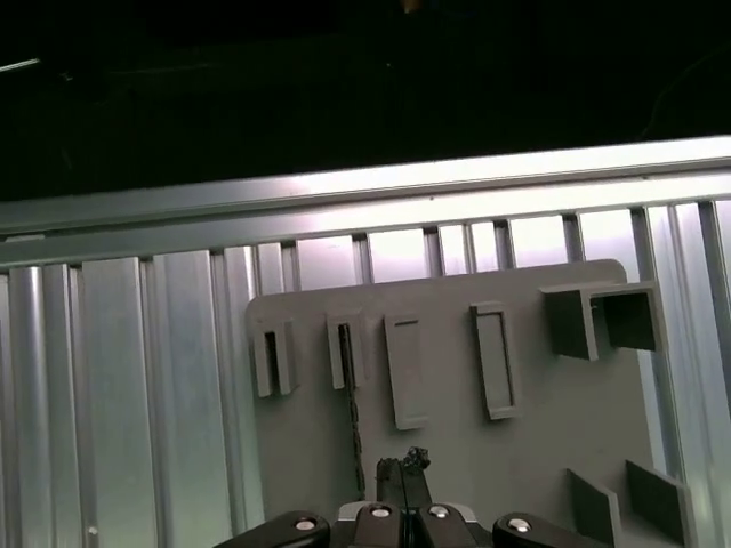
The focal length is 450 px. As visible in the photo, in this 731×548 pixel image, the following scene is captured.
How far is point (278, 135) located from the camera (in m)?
0.942

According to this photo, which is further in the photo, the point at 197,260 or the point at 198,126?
the point at 198,126

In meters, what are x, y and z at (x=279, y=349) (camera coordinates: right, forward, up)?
(-0.040, 0.216, -0.033)

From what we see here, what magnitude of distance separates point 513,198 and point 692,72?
3.569ft

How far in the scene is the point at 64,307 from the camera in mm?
243

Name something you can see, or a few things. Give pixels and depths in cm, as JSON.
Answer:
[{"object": "grey fixture plate", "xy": [537, 445], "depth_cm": 23.8}]

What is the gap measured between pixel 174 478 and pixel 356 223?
169 millimetres

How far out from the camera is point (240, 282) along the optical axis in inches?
9.65

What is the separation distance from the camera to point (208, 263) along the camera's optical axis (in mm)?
245

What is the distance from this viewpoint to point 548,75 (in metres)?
0.986

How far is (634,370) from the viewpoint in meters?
0.243

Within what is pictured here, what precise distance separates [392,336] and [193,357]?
0.107 meters

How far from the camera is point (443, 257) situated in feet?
0.818

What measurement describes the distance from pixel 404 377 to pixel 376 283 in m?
0.051

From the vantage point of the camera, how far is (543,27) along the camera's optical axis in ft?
3.302

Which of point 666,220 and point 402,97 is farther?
point 402,97

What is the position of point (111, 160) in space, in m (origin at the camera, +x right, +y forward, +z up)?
(-0.528, 0.939, 0.251)
